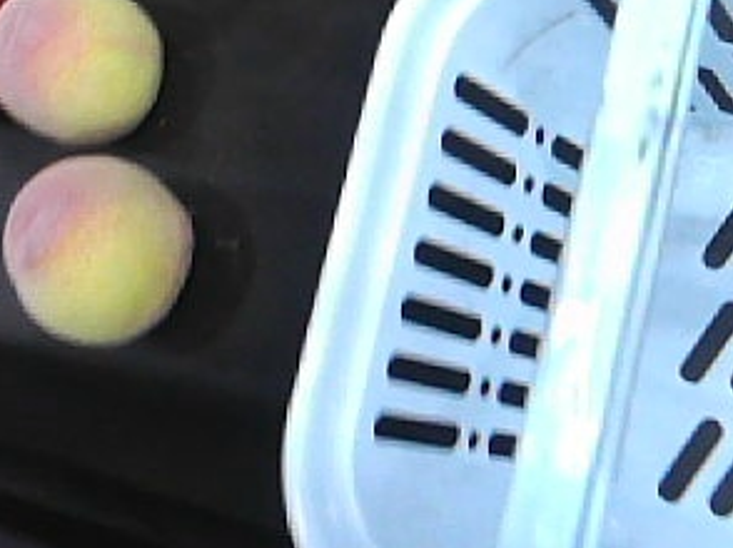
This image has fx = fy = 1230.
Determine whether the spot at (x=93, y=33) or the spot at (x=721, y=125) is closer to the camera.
Comparing the spot at (x=93, y=33) with the spot at (x=721, y=125), the nearer to the camera is the spot at (x=721, y=125).
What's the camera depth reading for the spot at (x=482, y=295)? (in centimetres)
The range from the camera to the spot at (x=482, y=295) is 37.7 cm.
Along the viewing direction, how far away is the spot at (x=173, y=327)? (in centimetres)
From the lens, the spot at (x=173, y=327) is about 55.6 cm away.
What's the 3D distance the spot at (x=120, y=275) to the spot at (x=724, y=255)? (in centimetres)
Measured point to point, the spot at (x=120, y=275) and the spot at (x=724, y=255) are 24.2 cm apart.
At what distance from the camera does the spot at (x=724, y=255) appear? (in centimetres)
The z-distance from the camera to the spot at (x=724, y=255) is 42.8 cm.
